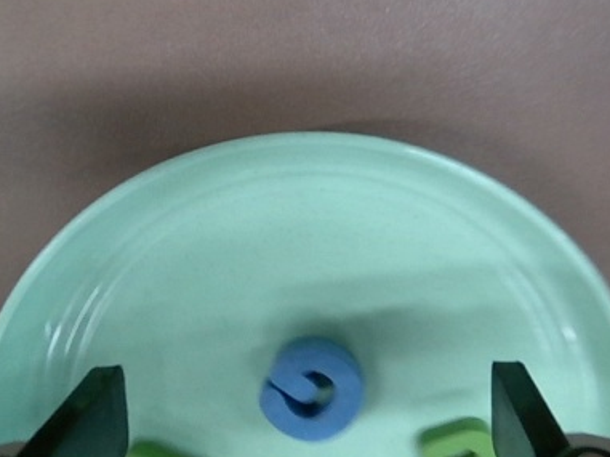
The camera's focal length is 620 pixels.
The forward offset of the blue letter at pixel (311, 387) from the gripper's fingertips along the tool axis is 2.5 centimetres.
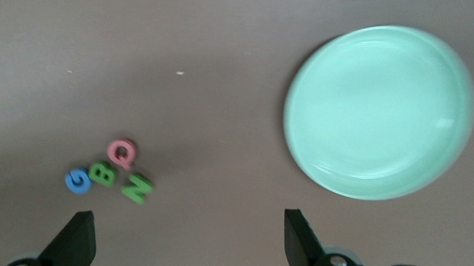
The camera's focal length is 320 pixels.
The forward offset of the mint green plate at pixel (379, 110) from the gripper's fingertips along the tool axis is 21.1 centimetres.
